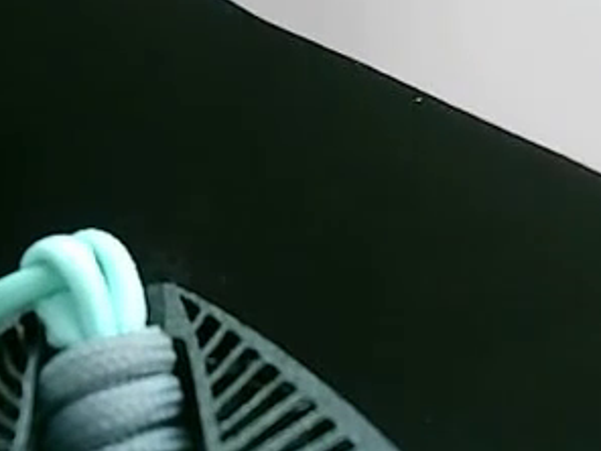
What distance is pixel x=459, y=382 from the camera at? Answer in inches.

It's about 13.1 inches away.

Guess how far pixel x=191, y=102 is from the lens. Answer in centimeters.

Its depth is about 36.3 centimeters.

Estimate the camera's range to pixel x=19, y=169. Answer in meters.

Looks like 0.343 meters.

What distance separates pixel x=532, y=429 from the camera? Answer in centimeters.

It's about 32.8 centimeters away.

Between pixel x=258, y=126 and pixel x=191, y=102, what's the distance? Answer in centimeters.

It comes to 2.9 centimeters.

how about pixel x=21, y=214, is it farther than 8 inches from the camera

Yep

